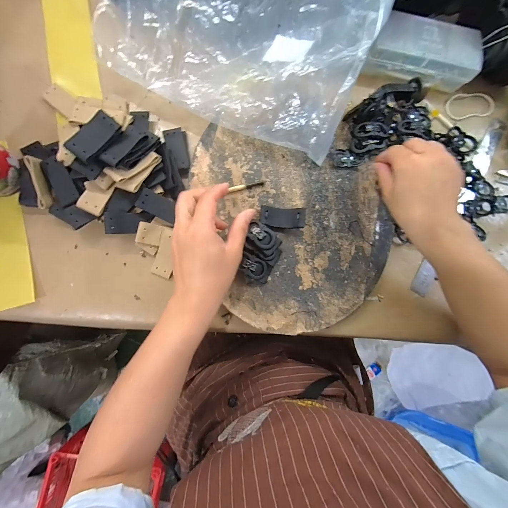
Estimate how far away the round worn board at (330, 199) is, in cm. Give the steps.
Edges: (288, 148), (290, 335)
Actual size ~ 25.7 cm
Apparent size = sqrt((290 - 288)**2 + (335 - 148)**2) = 187 px
Focal length ~ 240 px
Distance from the camera = focal length * actual size / apparent size = 240 * 25.7 / 187 = 33.0 cm
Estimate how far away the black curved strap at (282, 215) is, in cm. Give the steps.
Edges: (259, 216), (305, 219)
Actual size ~ 6.0 cm
Apparent size = sqrt((305 - 259)**2 + (219 - 216)**2) = 46 px
Distance from the camera = focal length * actual size / apparent size = 240 * 6.0 / 46 = 31.3 cm
